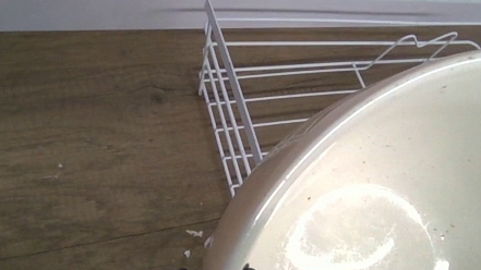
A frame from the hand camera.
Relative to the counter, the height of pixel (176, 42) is zero centimetres.
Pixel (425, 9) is four centimetres above the counter.
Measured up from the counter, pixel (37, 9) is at three centimetres.
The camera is thirty-six centimetres above the counter.
